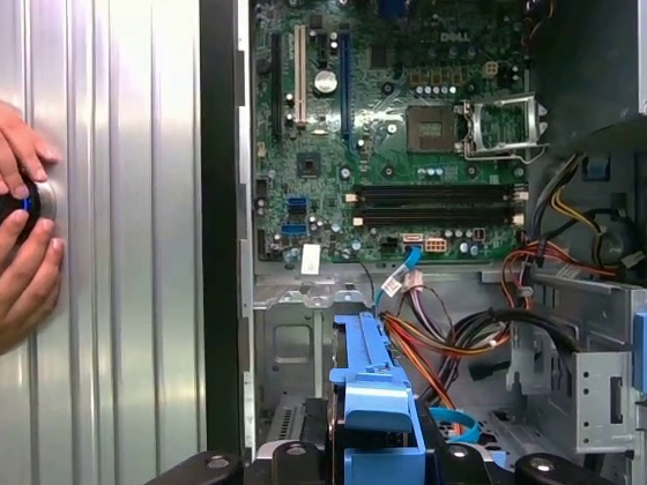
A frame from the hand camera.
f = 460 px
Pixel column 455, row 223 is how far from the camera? approx. 403 millimetres
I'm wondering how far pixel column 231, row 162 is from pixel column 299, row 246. approx. 163 millimetres
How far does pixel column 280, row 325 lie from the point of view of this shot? approx. 426 millimetres
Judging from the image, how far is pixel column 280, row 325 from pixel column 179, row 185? approx. 161 millimetres
